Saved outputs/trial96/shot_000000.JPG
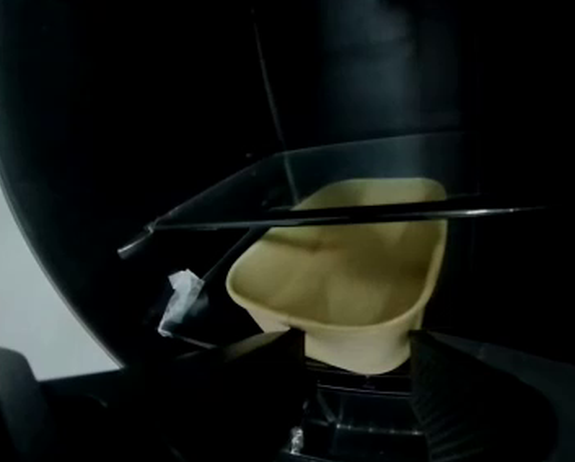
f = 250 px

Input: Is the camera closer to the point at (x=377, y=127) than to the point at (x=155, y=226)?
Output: Nope
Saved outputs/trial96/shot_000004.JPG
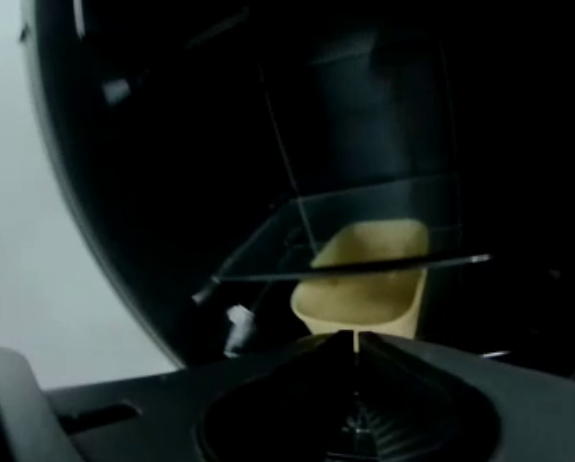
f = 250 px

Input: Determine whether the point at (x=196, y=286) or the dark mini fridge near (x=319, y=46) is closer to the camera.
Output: I'd say the point at (x=196, y=286).
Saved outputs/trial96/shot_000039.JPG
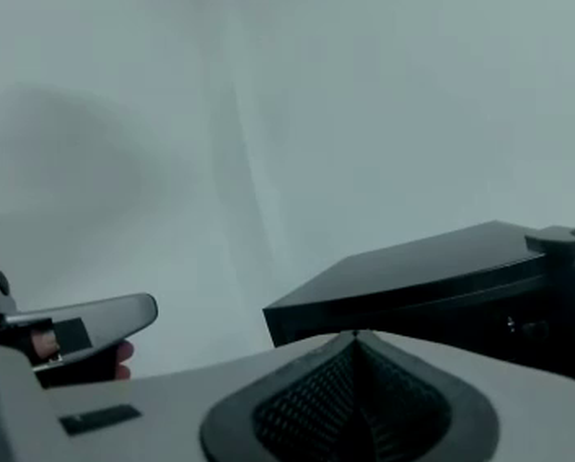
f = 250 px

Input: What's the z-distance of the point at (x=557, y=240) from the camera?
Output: Around 136 millimeters.
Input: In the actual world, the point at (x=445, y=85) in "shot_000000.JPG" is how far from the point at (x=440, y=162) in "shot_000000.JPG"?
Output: About 100 millimeters apart.
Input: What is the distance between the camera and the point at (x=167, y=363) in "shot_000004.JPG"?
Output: Roughly 224 millimeters.
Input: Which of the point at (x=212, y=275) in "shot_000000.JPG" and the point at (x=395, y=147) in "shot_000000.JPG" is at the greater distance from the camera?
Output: Probably the point at (x=395, y=147) in "shot_000000.JPG".
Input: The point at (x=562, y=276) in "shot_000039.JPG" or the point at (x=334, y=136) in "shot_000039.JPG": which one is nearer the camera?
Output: Pretty sure it's the point at (x=562, y=276) in "shot_000039.JPG".
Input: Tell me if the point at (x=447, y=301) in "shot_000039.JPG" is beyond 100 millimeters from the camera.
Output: Yep
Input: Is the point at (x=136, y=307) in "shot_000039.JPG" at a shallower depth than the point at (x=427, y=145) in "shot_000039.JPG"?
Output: Yep
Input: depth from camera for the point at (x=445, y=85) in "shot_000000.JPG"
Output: It's 231 millimeters away.
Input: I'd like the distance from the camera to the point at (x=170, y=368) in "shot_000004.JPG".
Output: The point at (x=170, y=368) in "shot_000004.JPG" sits about 226 millimeters away.
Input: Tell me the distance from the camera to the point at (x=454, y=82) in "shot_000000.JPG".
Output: The camera is 224 millimeters from the point at (x=454, y=82) in "shot_000000.JPG".
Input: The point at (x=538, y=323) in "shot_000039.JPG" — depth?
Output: Estimated at 168 millimeters.
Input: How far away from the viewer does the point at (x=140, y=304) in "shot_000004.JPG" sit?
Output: Approximately 207 millimeters.
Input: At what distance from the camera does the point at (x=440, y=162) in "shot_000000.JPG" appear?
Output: 260 millimeters, roughly.
